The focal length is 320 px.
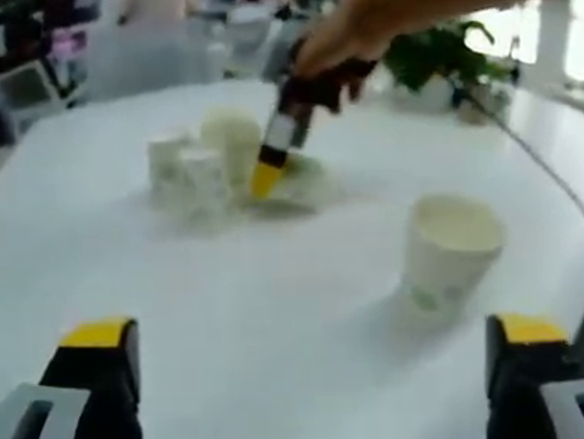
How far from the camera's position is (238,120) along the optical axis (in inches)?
15.70

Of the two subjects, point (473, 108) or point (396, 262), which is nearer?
point (396, 262)

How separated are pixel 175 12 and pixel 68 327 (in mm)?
2319

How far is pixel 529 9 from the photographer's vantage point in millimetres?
3294

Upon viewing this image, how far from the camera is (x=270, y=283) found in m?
0.280

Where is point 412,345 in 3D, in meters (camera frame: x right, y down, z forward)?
(0.091, 0.099, 0.221)

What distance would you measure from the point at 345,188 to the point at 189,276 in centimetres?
24.0

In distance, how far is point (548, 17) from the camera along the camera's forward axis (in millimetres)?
3073

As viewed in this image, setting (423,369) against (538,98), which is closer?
(423,369)

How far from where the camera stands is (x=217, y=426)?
170 millimetres

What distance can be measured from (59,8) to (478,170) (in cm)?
307.1

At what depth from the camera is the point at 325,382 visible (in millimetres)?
199

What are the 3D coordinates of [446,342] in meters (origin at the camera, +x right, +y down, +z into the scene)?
(0.121, 0.101, 0.220)

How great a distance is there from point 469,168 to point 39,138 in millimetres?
986

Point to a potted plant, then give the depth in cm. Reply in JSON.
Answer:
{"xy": [443, 57], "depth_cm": 65.9}

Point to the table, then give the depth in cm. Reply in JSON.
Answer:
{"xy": [243, 310], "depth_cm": 25.3}

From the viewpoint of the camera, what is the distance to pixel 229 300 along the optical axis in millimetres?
262

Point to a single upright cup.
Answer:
(451, 249)

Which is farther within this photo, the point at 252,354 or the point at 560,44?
the point at 560,44

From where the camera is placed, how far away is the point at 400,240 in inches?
12.98
